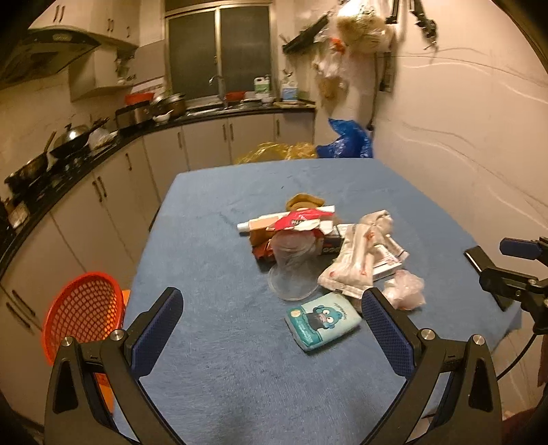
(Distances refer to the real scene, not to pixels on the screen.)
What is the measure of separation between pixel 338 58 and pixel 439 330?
1.227 m

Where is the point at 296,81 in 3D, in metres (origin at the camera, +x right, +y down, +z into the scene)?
(0.231, -1.392, 1.649)

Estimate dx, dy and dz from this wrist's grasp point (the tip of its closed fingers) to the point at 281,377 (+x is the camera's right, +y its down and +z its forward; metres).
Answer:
(0.011, 0.128, 0.056)

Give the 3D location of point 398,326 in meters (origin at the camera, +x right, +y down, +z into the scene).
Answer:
(0.053, 0.041, 0.068)

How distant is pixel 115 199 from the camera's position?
3.320ft

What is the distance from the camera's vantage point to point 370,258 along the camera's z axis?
0.885 feet

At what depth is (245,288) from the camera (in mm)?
287

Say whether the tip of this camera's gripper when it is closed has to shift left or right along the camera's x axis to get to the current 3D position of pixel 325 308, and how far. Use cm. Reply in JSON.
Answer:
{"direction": "right", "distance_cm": 6.5}

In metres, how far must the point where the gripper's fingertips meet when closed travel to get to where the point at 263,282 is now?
0.171

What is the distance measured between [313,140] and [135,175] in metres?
1.444

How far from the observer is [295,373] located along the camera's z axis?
18.9 cm

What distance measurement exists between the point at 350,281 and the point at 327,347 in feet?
0.281

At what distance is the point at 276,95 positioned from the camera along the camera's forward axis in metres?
1.783

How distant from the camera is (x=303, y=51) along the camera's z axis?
1.298 meters

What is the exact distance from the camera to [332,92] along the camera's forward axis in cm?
107.8

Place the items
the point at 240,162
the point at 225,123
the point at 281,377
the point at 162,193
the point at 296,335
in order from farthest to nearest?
1. the point at 162,193
2. the point at 225,123
3. the point at 240,162
4. the point at 296,335
5. the point at 281,377

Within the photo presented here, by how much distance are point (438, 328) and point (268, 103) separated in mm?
1960

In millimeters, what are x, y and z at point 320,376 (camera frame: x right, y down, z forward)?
(53, 164, 185)

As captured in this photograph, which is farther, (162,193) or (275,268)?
(162,193)

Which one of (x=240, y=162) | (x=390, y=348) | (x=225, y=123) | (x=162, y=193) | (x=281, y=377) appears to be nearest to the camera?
(x=390, y=348)

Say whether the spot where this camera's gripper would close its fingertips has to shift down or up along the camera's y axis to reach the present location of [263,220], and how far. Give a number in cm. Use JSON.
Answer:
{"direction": "up", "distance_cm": 4.5}

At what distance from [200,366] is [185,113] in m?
2.058

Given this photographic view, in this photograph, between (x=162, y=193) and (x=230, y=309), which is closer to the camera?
(x=230, y=309)

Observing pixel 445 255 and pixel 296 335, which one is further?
pixel 445 255

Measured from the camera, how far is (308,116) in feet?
4.965

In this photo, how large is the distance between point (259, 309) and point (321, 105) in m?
1.524

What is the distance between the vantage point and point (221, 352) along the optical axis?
0.209m
